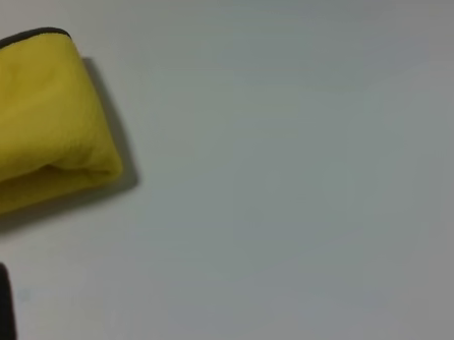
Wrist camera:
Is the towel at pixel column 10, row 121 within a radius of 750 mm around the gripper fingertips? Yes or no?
Yes.
